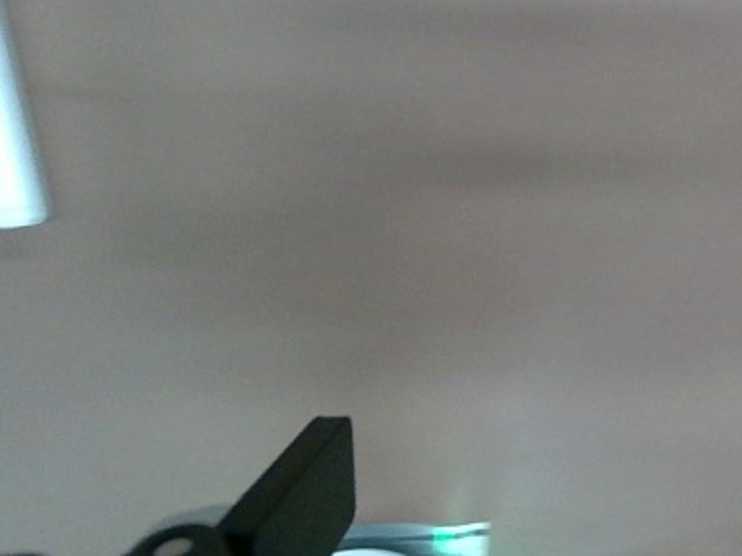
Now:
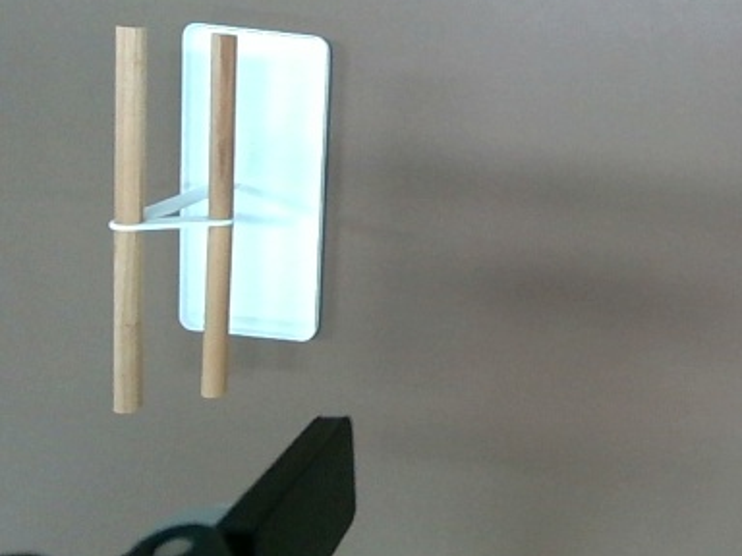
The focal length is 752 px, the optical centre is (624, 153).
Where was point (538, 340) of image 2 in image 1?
[307, 197]
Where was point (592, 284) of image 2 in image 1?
[357, 132]
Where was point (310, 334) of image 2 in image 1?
[39, 219]
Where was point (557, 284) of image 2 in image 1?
[317, 136]
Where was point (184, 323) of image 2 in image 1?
out of view
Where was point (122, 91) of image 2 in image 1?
out of view
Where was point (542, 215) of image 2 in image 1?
[283, 60]
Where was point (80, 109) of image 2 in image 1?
out of view
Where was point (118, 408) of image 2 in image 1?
out of view
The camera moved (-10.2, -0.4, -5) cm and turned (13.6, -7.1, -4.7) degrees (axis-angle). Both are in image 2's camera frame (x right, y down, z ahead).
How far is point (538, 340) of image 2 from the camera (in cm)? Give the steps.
Match in image 1: (307, 197)
Lens distortion: small
With the camera's turn undone = (307, 197) rotated by (-13.6, 7.1, 4.7) degrees = (393, 353)
Shift in x = 393 - 538 = -145 px
Pixels from centre = 393 - 624 = -231 px
Depth = (focal length * move right - pixels from centre * move ahead) / shift = (752 * (-10.2) - (-231) * (-5)) / (-145) = (-7670.4 - 1155) / (-145) = -8825.4 / (-145) = 60.9 cm
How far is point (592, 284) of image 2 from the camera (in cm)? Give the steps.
Match in image 1: (357, 132)
Lens distortion: small
With the camera's turn undone = (357, 132) rotated by (-13.6, 7.1, 4.7) degrees = (450, 292)
Shift in x = 450 - 592 = -142 px
Pixels from centre = 450 - 624 = -174 px
Depth = (focal length * move right - pixels from centre * move ahead) / shift = (752 * (-10.2) - (-174) * (-5)) / (-142) = (-7670.4 - 870) / (-142) = -8540.4 / (-142) = 60.1 cm
